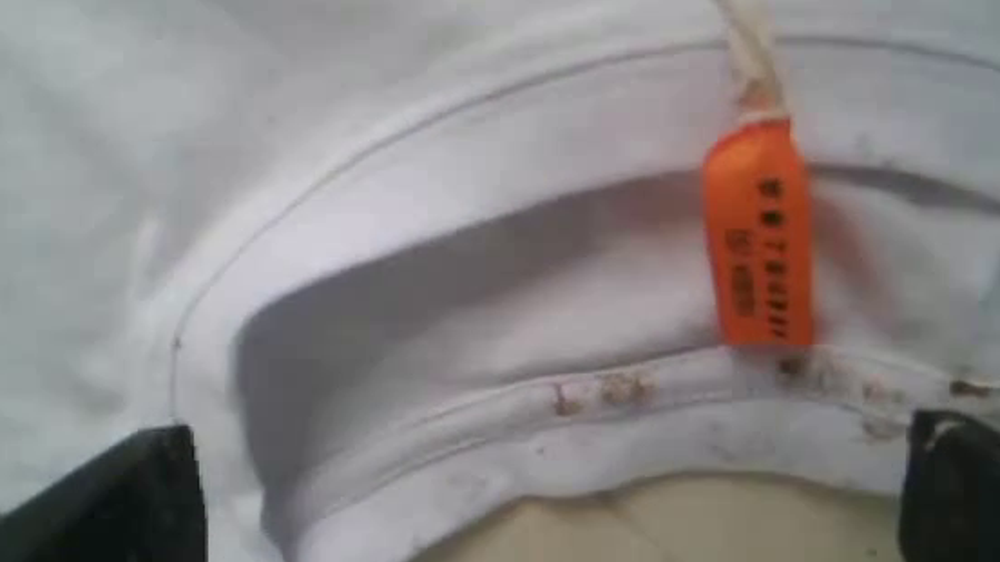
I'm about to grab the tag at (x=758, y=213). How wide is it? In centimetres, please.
1.4 centimetres.

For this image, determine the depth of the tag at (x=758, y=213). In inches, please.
4.7 inches.

